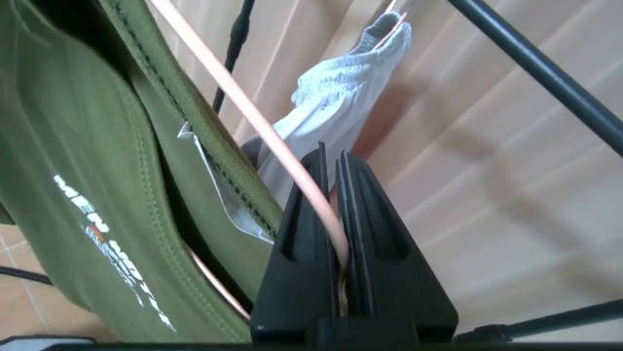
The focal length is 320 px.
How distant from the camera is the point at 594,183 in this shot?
0.535 meters

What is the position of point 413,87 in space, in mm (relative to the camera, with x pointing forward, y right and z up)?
(641, 213, 182)

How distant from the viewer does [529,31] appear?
1.578 ft

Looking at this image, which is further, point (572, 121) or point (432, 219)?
point (432, 219)

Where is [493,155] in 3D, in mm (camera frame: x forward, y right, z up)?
(614, 361, 42)

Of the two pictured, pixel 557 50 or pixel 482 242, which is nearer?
pixel 557 50

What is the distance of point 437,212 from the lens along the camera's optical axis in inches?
30.22

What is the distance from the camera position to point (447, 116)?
24.77 inches

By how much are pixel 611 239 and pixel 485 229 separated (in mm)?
209

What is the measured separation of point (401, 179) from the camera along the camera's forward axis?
0.785m

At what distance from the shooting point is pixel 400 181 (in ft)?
2.596

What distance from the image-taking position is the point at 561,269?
662mm

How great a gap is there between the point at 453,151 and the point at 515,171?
119 millimetres

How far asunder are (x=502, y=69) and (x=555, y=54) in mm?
72

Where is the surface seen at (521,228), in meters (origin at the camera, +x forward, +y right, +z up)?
(0.660, 0.449, -0.109)

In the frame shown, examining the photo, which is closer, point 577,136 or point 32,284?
point 577,136

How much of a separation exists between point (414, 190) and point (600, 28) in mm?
445

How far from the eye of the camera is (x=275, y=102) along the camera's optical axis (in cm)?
95.3

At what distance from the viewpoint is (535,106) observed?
526mm

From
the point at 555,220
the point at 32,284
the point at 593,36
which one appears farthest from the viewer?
the point at 32,284

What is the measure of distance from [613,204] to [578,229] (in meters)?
0.080

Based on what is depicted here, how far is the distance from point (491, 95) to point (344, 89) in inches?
13.71

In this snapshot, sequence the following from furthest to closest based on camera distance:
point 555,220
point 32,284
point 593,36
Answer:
1. point 32,284
2. point 555,220
3. point 593,36
